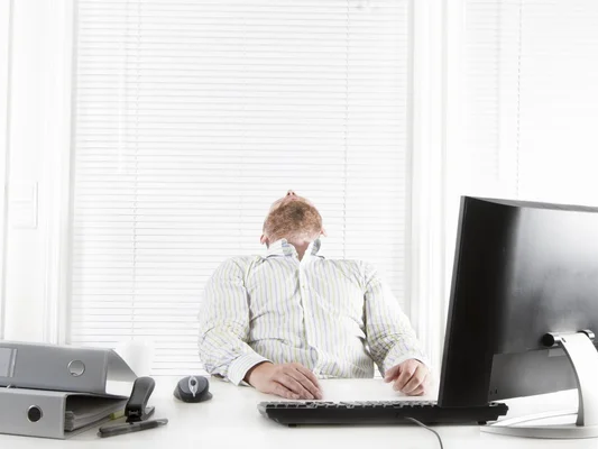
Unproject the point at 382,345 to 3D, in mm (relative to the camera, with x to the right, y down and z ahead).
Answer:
(304, 442, 2164)

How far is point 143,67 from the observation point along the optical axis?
2.65 metres

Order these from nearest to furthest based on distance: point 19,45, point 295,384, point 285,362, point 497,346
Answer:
point 497,346 → point 295,384 → point 285,362 → point 19,45

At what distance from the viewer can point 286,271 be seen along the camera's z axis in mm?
2203

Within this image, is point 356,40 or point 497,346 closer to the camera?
point 497,346

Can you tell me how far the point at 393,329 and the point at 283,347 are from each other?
415 mm

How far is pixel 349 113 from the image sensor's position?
8.85 feet

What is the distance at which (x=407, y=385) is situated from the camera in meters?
1.45

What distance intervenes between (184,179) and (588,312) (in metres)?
1.86

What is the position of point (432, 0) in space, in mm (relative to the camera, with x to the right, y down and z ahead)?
(603, -1011, 2667)

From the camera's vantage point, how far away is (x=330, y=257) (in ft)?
8.85

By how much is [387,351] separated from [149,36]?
67.8 inches

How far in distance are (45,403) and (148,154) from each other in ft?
5.83

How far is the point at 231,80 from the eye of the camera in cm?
267

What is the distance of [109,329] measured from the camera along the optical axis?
2.66m

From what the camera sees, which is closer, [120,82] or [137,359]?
[137,359]

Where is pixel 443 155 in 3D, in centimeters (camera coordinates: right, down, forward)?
(64, -31, 263)

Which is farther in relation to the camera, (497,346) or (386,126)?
(386,126)

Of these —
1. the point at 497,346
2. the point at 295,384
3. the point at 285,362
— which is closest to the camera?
the point at 497,346

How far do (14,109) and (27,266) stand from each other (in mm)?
673

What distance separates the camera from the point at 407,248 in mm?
2704

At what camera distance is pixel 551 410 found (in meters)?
1.31

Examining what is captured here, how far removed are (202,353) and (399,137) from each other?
1392mm
